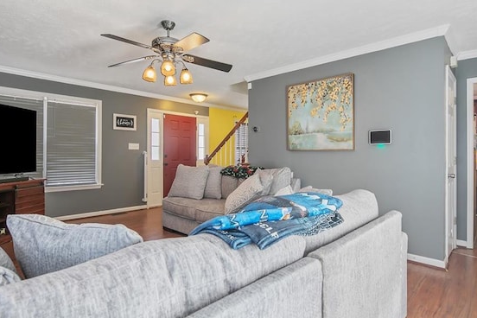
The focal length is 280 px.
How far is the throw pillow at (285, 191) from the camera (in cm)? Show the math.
Edge pixels: (274, 195), (292, 188)
Actual size ≈ 13.5 cm
Apparent size = √((292 − 274)² + (195 − 188)²) = 19 px
Distance = focal length × actual size / apparent size = 280 × 13.5 / 19 = 198.9 cm
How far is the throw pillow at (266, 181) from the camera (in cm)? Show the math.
Edge pixels: (264, 169), (268, 194)
Actual size ≈ 28.7 cm
Apparent size = √((268 − 264)² + (194 − 169)²) = 25 px
Distance = focal length × actual size / apparent size = 280 × 28.7 / 25 = 321.4 cm
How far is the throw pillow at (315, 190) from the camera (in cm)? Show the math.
Edge pixels: (297, 190), (332, 194)
Actual size ≈ 23.3 cm
Apparent size = √((332 − 297)² + (194 − 190)²) = 35 px
Distance = focal length × actual size / apparent size = 280 × 23.3 / 35 = 186.4 cm
